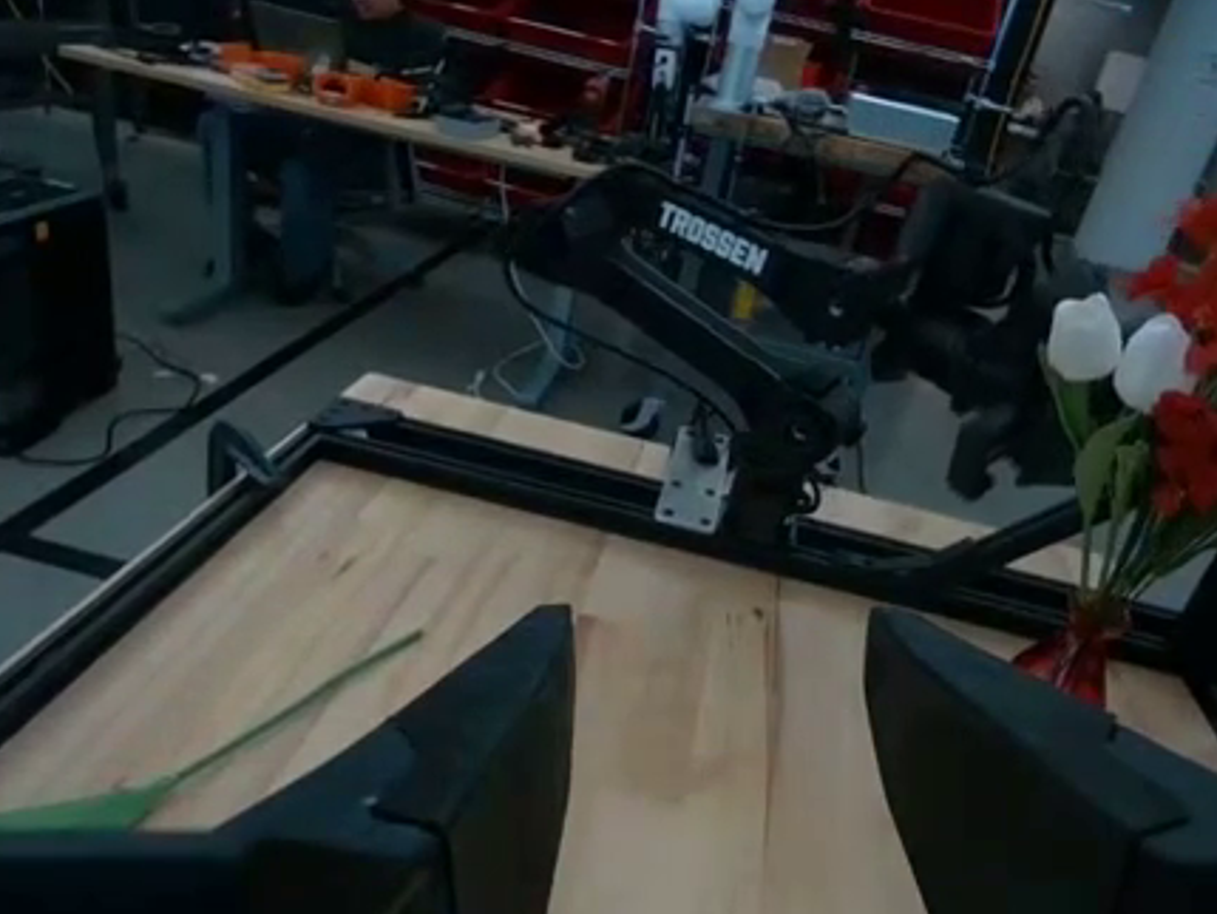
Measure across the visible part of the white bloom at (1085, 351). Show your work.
Real size ≈ 4.0 cm
Edge pixels: (1085, 299), (1085, 381)
Size in the image = 381 − 299 = 82 px
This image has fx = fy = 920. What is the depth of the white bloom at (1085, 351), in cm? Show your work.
Distance = focal length × real size ÷ size in the image = 920 × 4.0 ÷ 82 = 44.9 cm
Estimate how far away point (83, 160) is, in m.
3.840
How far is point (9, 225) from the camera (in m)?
2.007
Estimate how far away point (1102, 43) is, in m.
4.584
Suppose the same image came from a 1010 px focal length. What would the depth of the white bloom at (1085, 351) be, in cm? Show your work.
Distance = focal length × real size ÷ size in the image = 1010 × 4.0 ÷ 82 = 49.3 cm
